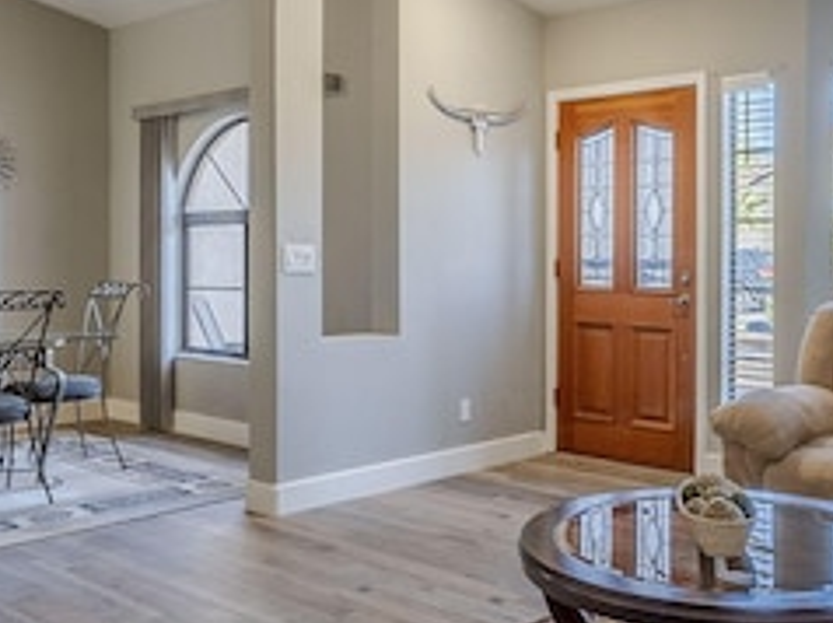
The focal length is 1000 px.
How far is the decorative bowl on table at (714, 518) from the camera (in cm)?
214.6
